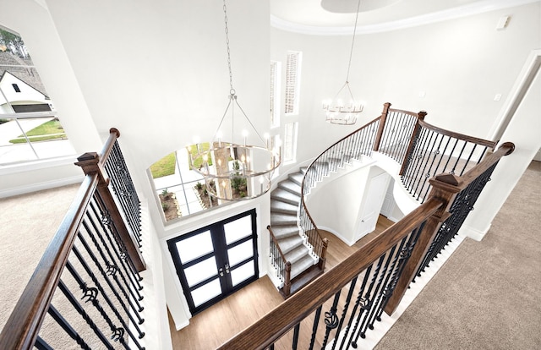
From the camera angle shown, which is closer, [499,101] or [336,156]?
[499,101]

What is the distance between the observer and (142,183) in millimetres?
3127

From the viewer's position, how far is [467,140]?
2697 mm

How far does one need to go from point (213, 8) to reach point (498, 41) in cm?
538

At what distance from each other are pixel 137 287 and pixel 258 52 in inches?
136

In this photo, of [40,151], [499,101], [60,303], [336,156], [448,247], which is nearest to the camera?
[60,303]

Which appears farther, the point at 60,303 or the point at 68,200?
the point at 68,200

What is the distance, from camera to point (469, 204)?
2.16 metres

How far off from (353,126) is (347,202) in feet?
8.75

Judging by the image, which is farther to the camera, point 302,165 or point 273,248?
point 302,165

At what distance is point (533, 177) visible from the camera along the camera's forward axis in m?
4.45

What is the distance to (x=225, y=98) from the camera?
3236 millimetres

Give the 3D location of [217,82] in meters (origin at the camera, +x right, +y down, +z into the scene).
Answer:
(-0.82, -1.43, 3.11)

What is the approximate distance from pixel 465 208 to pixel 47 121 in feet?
20.1

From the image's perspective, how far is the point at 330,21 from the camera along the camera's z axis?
5055mm

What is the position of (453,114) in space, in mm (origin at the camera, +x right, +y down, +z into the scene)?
(4357, -1439, 4777)

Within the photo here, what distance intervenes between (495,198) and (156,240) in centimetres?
483

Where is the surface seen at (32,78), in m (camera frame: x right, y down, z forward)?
(-3.71, -1.51, 3.13)

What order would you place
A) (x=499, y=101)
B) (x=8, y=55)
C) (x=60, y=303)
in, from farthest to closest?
(x=499, y=101) > (x=8, y=55) > (x=60, y=303)

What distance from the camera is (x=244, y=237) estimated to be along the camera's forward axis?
4.70 meters

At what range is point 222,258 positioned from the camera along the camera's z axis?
459 centimetres

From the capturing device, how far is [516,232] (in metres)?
2.67

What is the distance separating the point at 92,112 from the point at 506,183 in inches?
205
